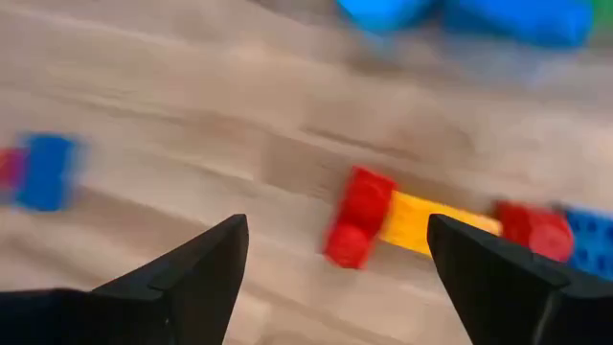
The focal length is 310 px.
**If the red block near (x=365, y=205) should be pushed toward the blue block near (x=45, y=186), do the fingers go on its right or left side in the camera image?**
Right

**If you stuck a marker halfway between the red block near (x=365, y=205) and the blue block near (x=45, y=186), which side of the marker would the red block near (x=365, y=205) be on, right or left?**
Right

